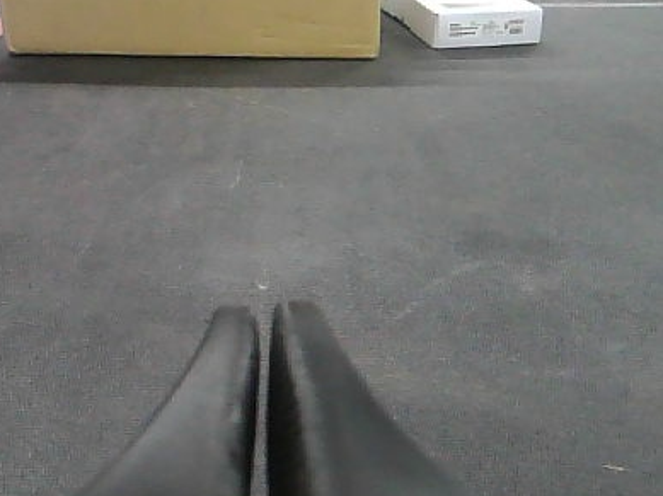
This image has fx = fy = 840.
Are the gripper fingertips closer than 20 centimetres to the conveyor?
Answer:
no
